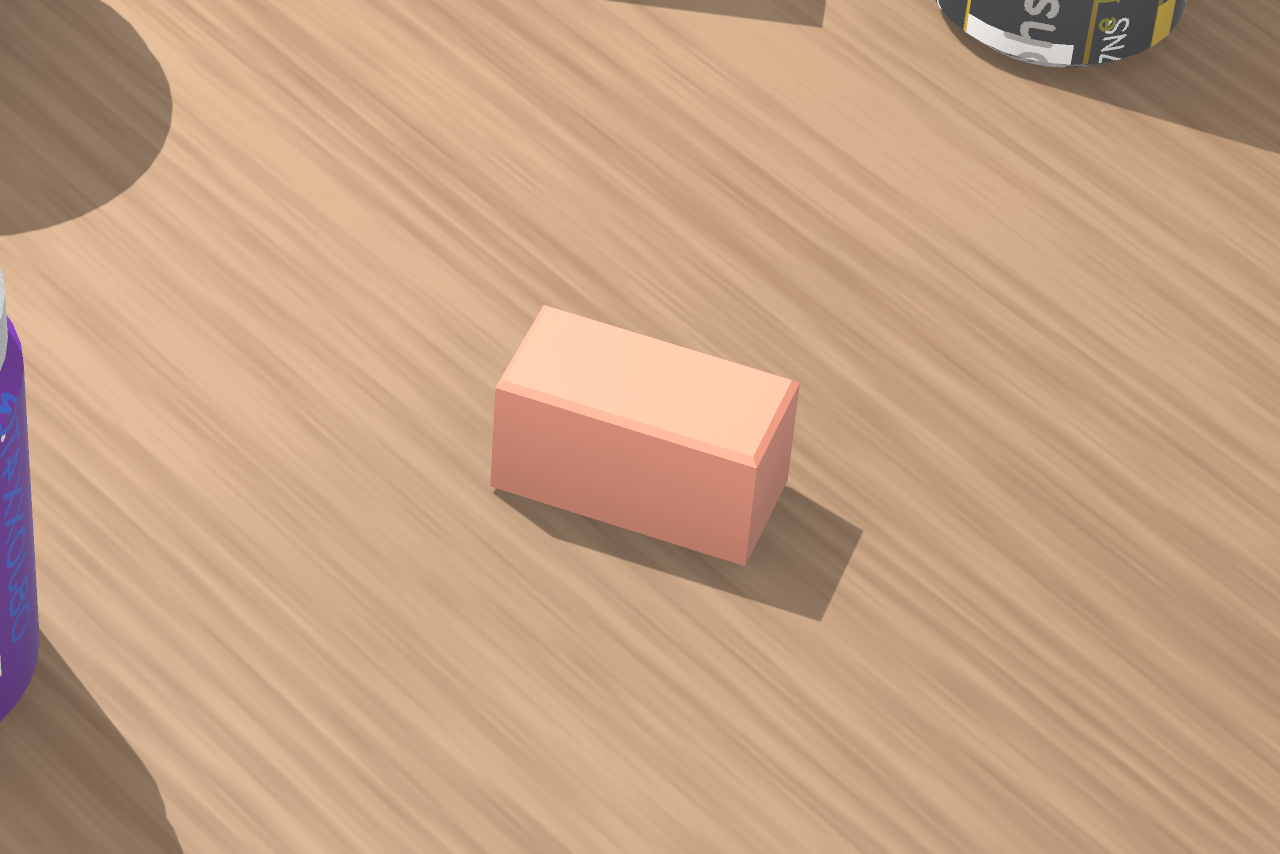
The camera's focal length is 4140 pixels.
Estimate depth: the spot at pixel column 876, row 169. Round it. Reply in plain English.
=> Roughly 93 cm from the viewpoint.
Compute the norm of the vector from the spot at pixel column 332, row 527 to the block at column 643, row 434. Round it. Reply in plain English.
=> About 7 cm.
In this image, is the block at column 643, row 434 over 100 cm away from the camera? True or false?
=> false
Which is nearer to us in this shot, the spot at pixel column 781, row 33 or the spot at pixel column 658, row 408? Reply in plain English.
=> The spot at pixel column 658, row 408.
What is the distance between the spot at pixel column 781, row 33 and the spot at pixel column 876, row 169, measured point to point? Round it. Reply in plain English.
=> It comes to 5 cm.
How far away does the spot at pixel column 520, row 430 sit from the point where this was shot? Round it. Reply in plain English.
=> Maybe 84 cm.
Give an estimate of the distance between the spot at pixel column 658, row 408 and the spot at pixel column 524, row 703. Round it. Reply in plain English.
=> 7 cm
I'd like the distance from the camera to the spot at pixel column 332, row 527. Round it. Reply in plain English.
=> That's 85 cm.
